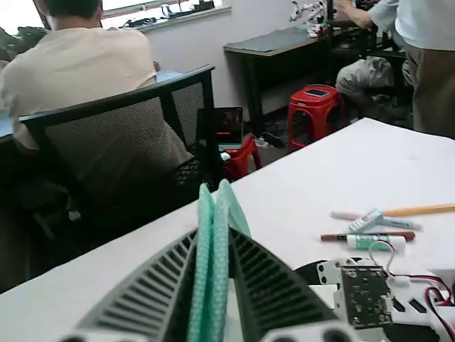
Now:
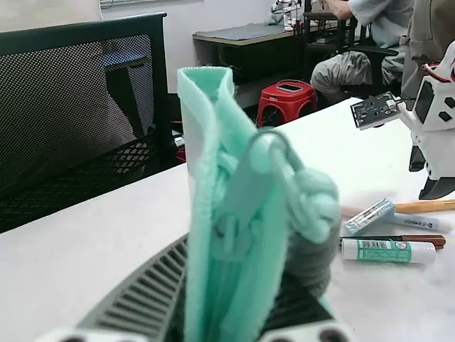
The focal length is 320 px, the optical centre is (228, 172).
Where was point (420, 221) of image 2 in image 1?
[401, 222]
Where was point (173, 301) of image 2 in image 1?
on the gripper
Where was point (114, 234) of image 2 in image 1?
hidden
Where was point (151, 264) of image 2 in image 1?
on the gripper
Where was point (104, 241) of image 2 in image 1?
hidden
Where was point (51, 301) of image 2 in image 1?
hidden
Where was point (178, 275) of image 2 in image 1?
on the gripper
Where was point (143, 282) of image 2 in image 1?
on the gripper
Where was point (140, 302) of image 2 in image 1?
on the gripper
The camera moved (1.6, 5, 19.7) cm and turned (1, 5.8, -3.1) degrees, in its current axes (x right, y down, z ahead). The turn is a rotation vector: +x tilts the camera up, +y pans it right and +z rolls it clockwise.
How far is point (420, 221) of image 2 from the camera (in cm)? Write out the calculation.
Same point in image 1: (401, 222)
Lens distortion: small
With the camera's turn undone = (401, 222) rotated by (-1, -5.8, 3.1) degrees = (359, 233)
Parallax in x = 359 - 420 = -61 px
Pixels from centre = 359 - 228 = 131 px
Depth = (focal length · move right - pixels from centre · move ahead) / parallax = (320 · 1.6 - 131 · 19.7) / (-61) = (512 - 2580.7) / (-61) = -2068.7 / (-61) = 33.9 cm
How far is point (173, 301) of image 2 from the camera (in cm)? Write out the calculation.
Same point in image 1: it moves with the camera, so can't triangulate
Estimated depth ≈ 9.3 cm
